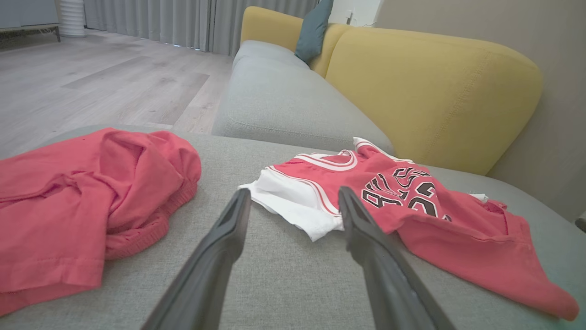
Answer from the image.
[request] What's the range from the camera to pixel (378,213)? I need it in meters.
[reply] 0.260 meters
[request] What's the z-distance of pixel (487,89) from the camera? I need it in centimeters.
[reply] 55.4 centimeters
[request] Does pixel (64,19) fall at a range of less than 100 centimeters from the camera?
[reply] No
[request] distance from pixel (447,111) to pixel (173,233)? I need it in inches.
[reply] 27.8 inches
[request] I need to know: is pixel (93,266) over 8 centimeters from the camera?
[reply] Yes
